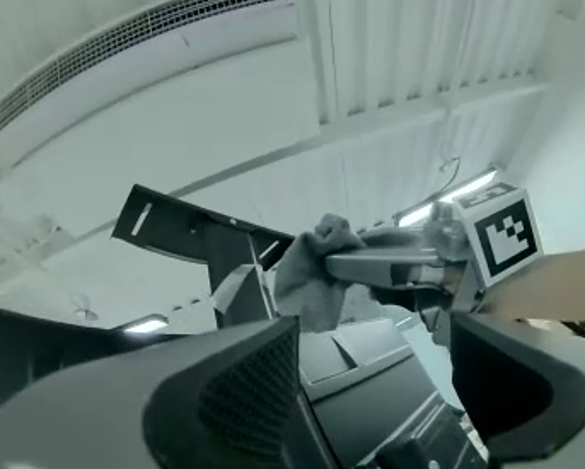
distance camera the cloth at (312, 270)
about 0.23 m

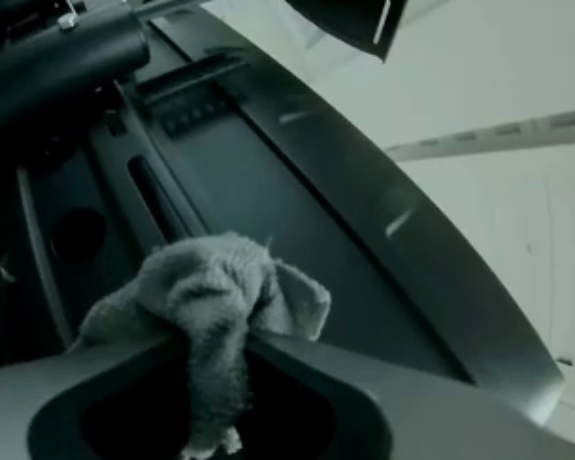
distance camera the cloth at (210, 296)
about 0.10 m

